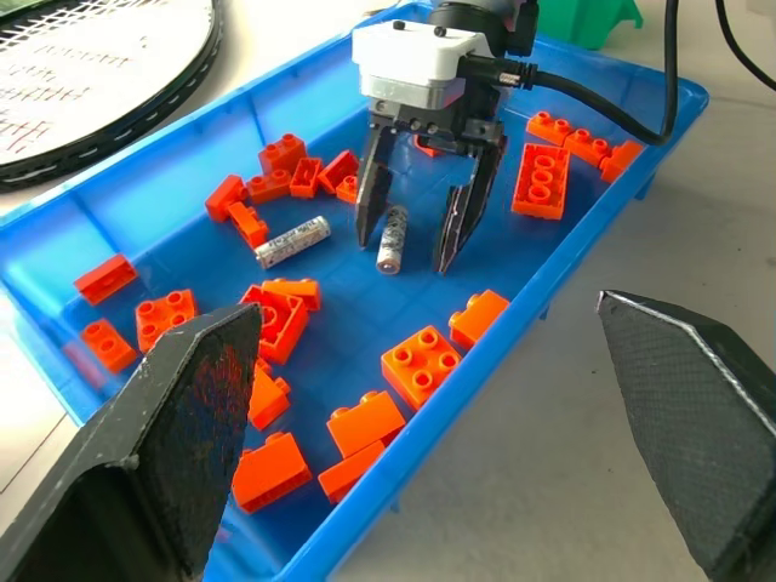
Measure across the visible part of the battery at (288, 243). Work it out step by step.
True span ≈ 4.5 cm
Opposite edges: (257, 260), (327, 223)
Span in the image = √((327 − 257)² + (260 − 223)²) = 79 px
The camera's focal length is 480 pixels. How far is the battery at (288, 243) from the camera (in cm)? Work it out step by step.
Depth = focal length × true span / span in the image = 480 × 4.5 / 79 = 27.3 cm
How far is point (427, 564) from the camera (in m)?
0.18
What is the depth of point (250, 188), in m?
0.30
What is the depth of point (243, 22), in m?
0.48
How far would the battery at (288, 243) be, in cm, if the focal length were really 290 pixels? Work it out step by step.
Depth = focal length × true span / span in the image = 290 × 4.5 / 79 = 16.5 cm
